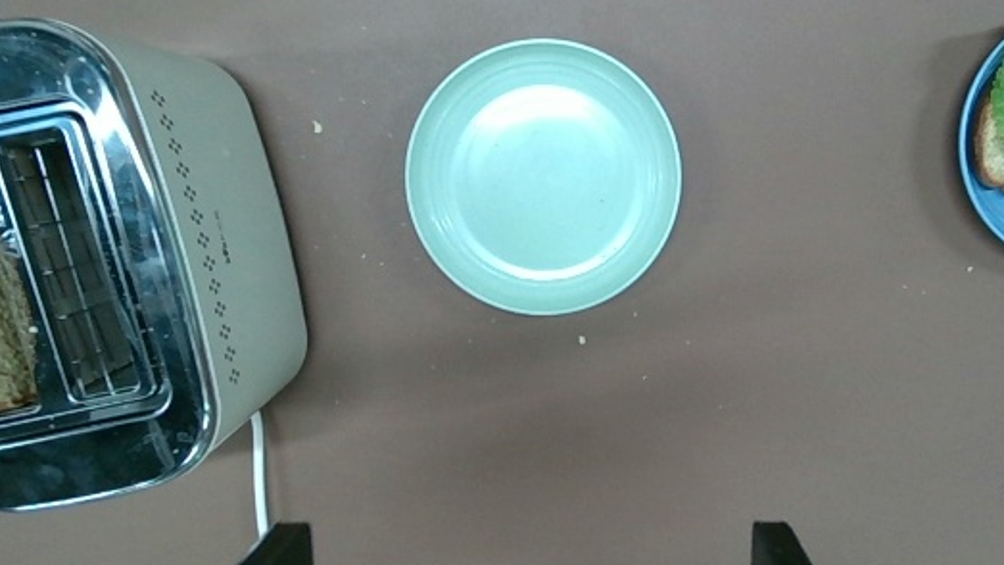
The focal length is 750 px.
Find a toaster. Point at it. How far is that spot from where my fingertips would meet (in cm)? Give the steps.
Where the fingertips would meet: pixel (535, 537), depth ≈ 16.4 cm
Toaster: pixel (118, 166), depth ≈ 36.9 cm
Forward = object depth - fingertip depth = 36.9 - 16.4 = 20.5 cm
Right of the fingertips ≈ -22.2 cm
Down from the fingertips ≈ -10.7 cm
Distance = √(forward² + right² + down²) = √(20.5² + (-22.2)² + (-10.7)²) = 32.1 cm
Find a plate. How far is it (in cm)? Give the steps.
Location: (544, 170)
Edge pixels: (543, 39), (543, 314)
Span in the image = 314 - 39 = 275 px
Actual span ≈ 20.0 cm
Depth = focal length · actual span / span in the image = 750 · 20.0 / 275 = 54.5 cm
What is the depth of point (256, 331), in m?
0.46
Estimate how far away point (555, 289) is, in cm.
56.2
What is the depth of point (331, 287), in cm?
56.5
